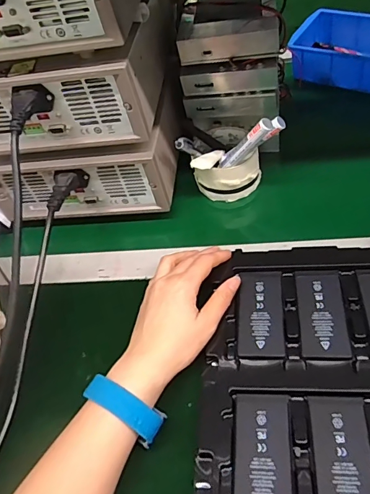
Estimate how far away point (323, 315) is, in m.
0.380
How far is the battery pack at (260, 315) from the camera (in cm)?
39.4
